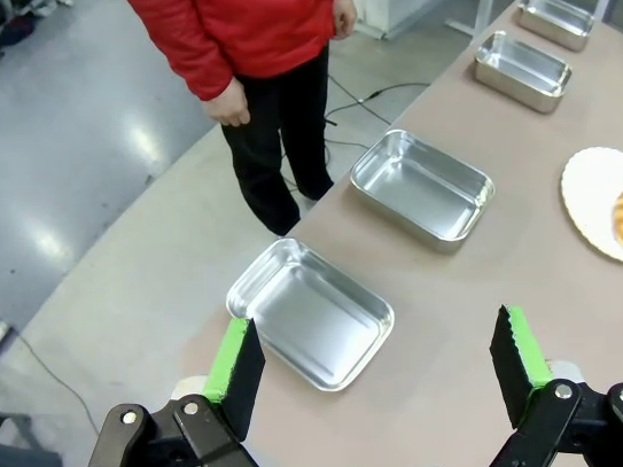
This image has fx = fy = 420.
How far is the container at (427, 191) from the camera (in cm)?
60.0
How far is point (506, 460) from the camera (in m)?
0.07
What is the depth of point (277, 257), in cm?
52.9
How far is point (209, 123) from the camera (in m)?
1.95
